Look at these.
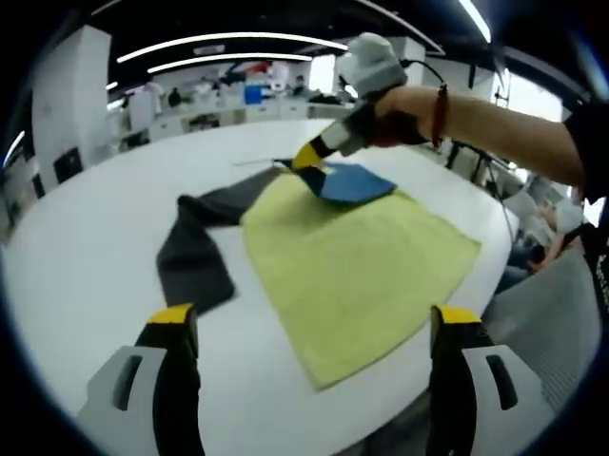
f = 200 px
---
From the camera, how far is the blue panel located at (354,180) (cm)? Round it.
43
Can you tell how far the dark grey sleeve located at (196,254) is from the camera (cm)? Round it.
23
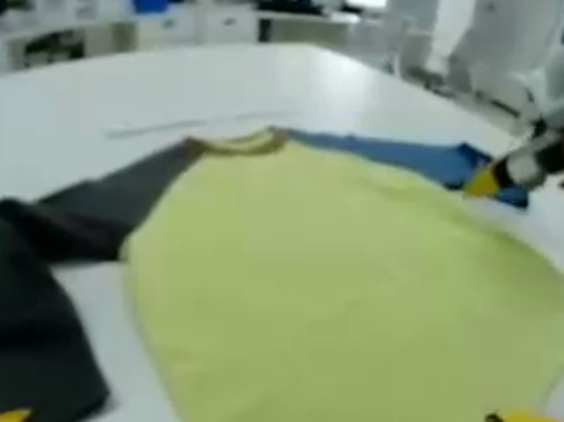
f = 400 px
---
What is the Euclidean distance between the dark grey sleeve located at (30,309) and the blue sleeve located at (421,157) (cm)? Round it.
48
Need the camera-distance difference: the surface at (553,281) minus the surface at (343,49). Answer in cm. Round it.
-229
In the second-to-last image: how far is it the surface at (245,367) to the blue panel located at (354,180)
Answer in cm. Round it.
40
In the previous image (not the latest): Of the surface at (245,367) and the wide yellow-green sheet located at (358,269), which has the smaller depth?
surface at (245,367)
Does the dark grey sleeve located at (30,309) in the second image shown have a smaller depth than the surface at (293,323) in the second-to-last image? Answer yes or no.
No.
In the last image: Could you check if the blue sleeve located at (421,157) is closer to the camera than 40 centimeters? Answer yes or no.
No.
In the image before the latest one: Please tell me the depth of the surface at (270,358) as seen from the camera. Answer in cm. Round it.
15
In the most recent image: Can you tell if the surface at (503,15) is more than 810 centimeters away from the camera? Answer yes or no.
No.
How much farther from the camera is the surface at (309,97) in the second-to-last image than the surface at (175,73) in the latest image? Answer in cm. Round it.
181
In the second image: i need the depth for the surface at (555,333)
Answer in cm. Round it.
26
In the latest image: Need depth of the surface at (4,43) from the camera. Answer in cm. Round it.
163
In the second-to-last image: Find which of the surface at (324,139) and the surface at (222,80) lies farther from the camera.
surface at (222,80)
